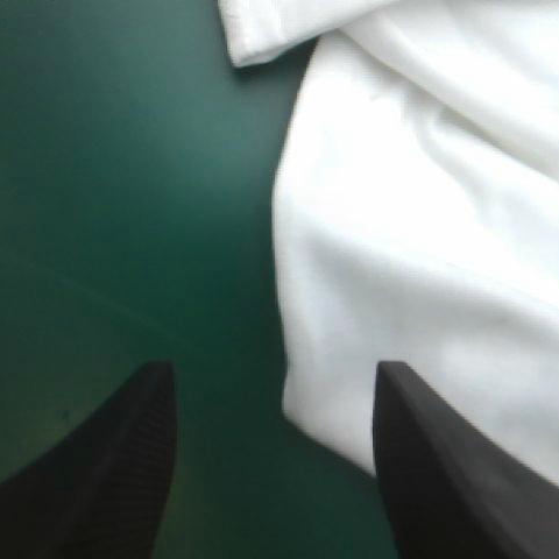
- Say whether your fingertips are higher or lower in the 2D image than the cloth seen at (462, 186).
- Lower.
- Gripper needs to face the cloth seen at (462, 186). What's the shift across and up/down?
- Right 5.6cm, then up 2.9cm.
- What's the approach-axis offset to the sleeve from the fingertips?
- 7.6cm.
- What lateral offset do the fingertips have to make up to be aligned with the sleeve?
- Left 0.4cm.
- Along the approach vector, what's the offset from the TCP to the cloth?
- 6.7cm.
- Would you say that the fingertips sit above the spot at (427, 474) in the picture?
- Yes.
